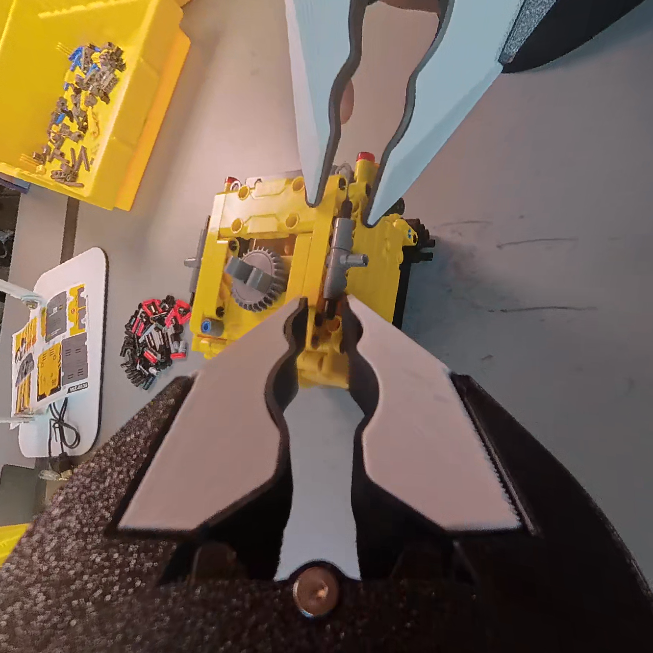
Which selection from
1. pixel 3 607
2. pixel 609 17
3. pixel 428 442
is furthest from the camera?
pixel 609 17

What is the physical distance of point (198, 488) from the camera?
0.069m

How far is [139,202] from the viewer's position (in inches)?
16.77

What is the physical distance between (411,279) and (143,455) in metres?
0.201

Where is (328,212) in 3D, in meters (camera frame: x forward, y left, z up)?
(0.160, -0.001, 0.045)

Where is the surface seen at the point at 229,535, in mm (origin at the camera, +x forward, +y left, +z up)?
(64, 16, -35)

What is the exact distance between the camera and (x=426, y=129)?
0.134 metres

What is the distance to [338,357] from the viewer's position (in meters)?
0.160

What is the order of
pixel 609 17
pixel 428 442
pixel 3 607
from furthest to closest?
pixel 609 17, pixel 428 442, pixel 3 607

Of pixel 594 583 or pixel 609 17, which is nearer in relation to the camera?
pixel 594 583

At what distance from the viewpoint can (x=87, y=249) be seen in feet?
1.542

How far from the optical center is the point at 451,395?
9.0 cm

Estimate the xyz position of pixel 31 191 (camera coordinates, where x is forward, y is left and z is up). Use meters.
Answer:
(0.583, 0.427, 0.193)

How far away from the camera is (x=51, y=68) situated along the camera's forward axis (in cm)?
54.9

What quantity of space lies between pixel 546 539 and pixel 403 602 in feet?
0.090

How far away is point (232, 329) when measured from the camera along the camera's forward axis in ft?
0.611

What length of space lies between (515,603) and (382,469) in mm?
28

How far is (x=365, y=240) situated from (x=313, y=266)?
2.9 centimetres

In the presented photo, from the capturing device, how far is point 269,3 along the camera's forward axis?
14.47 inches

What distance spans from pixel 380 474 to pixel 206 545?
0.104ft

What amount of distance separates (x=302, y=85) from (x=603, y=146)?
0.165 meters

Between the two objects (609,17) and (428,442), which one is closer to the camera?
(428,442)
